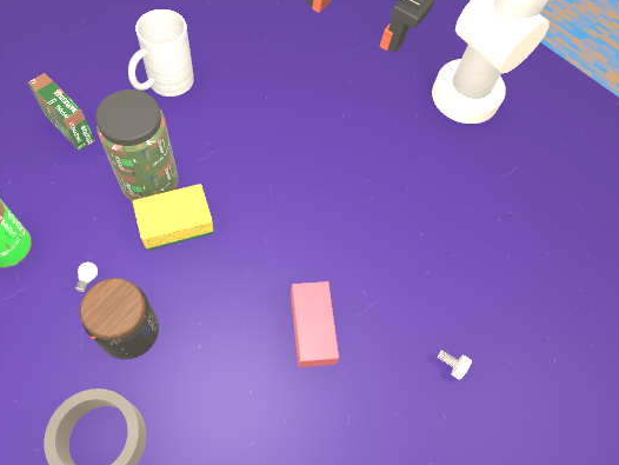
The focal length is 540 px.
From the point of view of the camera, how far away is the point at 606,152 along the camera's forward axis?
0.86 meters

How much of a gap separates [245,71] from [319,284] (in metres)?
0.39

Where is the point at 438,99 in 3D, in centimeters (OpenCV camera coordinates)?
(19.9, -20.6, 86.1)

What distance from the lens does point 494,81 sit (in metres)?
0.82

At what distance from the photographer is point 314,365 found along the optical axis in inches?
26.33

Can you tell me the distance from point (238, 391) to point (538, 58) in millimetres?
736

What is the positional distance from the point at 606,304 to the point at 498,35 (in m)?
0.39

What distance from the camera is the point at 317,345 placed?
65.2 centimetres

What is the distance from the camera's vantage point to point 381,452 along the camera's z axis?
63.5 cm

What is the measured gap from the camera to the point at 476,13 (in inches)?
29.11

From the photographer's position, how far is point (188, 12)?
92.2 centimetres

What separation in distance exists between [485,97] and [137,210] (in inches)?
21.35

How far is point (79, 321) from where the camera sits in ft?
2.20

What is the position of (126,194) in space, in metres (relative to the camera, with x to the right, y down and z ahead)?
(-0.251, -0.051, 0.737)

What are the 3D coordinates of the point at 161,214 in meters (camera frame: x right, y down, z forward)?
(-0.194, -0.023, 0.706)

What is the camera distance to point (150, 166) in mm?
669
